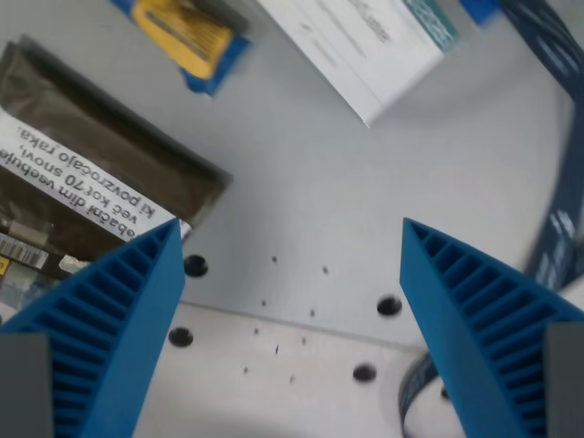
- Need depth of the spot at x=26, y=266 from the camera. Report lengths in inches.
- About 13.8 inches from the camera.
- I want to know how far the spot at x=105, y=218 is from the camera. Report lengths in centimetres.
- The camera is 35.9 centimetres from the spot at x=105, y=218.
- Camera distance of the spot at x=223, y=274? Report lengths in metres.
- The depth is 0.382 metres.
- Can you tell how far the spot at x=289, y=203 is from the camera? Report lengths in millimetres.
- Maybe 360 millimetres.
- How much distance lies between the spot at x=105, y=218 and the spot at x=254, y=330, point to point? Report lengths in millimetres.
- Estimated: 131 millimetres.
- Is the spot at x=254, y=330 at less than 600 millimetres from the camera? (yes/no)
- yes
